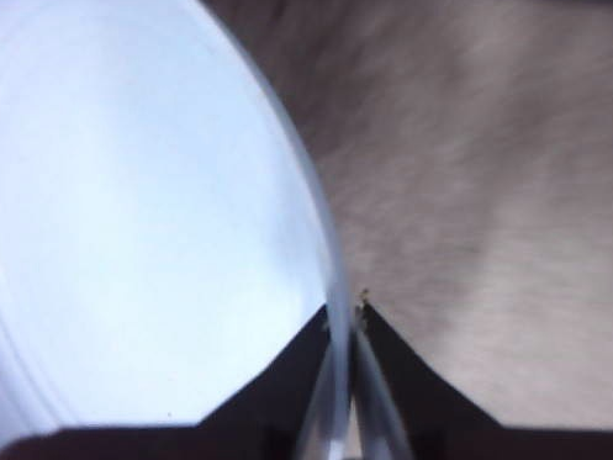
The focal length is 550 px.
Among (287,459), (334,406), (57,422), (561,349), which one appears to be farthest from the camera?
(57,422)

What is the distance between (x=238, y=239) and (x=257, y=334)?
2.7 centimetres

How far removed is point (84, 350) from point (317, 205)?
13.0 cm

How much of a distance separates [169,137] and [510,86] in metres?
0.10

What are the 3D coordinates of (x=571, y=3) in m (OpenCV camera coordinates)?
(0.069, -0.059, 0.139)

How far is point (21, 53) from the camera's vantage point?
6.76 inches

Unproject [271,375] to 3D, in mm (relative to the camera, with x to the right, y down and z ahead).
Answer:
(-6, 25, 96)

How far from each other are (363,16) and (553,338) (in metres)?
0.11

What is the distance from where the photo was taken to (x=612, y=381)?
0.527 feet

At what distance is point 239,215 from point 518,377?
99 mm

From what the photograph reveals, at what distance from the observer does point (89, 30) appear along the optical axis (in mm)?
155

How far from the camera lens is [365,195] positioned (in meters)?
0.17

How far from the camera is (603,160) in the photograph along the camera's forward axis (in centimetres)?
14.7

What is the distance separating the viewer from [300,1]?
16.4 centimetres

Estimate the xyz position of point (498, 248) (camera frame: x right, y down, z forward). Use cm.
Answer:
(5.7, 0.6, 16.2)

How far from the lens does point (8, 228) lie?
20.5 centimetres

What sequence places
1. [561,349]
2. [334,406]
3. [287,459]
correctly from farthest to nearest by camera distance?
[561,349]
[334,406]
[287,459]

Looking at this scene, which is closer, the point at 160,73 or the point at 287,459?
the point at 287,459

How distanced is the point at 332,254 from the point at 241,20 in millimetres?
95

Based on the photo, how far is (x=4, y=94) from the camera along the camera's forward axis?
0.601 feet

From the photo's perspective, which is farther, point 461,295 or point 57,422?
point 57,422

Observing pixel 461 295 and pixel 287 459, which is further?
pixel 461 295

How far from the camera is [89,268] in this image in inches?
7.60
